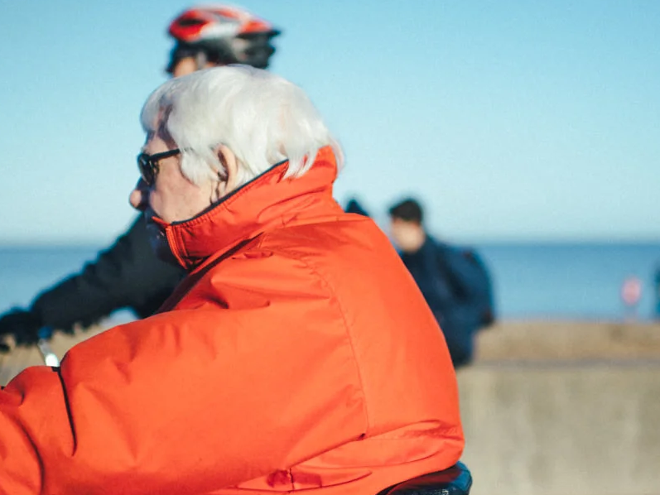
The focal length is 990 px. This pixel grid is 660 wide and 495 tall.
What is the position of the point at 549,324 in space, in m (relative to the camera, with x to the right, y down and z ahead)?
(5.76, 2.04, 25.56)

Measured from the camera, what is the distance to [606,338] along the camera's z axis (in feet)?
80.2

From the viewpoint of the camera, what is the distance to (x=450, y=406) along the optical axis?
1.87 metres

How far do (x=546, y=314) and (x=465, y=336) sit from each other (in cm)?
4225

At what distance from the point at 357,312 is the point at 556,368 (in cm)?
514

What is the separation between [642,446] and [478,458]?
112 cm

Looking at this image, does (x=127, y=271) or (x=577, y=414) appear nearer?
(x=127, y=271)

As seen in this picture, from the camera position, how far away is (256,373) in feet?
5.45

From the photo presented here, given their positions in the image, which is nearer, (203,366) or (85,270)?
(203,366)

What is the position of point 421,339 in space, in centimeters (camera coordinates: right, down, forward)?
(17, 17, 183)

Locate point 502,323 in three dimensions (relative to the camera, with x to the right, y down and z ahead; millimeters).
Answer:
(4830, 2129, 27425)

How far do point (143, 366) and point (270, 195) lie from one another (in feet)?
1.48

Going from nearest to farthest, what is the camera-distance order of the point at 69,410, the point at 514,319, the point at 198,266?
the point at 69,410 → the point at 198,266 → the point at 514,319

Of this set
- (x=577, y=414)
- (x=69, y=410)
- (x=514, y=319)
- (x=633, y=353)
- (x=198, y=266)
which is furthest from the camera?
(x=514, y=319)

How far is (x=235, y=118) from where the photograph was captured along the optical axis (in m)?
1.97

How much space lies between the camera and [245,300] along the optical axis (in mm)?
1705

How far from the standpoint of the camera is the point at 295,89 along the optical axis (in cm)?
205

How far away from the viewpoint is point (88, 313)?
3.36 metres

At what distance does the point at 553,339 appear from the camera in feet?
79.4

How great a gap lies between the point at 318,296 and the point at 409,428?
1.01 ft

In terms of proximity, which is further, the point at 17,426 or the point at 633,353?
the point at 633,353

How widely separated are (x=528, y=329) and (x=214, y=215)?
23.7m

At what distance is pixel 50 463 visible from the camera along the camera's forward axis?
1.63m
